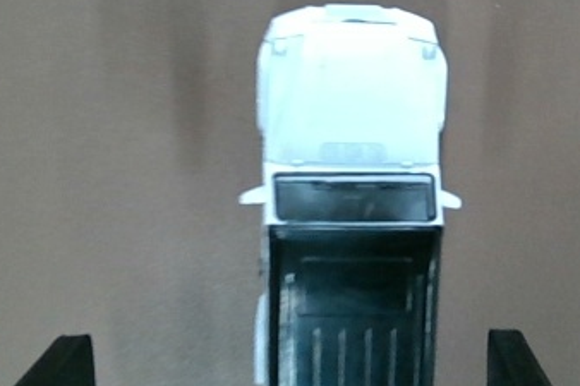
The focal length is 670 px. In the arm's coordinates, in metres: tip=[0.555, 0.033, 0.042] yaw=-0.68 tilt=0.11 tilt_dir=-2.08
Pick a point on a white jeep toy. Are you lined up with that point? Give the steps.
White jeep toy: at (352, 261)
Spot straight below the gripper: (294, 344)
Gap right in the picture ≈ 0.015 m
Gap up in the picture ≈ 0.021 m
Picture right, in the arm's axes = (cos(yaw), sin(yaw)) = (cos(-0.68), sin(-0.68)) = (0.778, -0.629)
Picture up, in the arm's axes = (-sin(yaw), cos(yaw)) = (0.629, 0.778)
Move = gap right * picture right + gap up * picture up = 0.015 * (0.778, -0.629) + 0.021 * (0.629, 0.778) = (0.025, 0.007) m
New position = tip + move = (0.555, 0.033) + (0.025, 0.007) = (0.580, 0.040) m
Length of the move = sqrt(0.025^2 + 0.007^2) = 0.026 m
Lined up (within 0.02 m)? 0.026 >= 0.02, so no
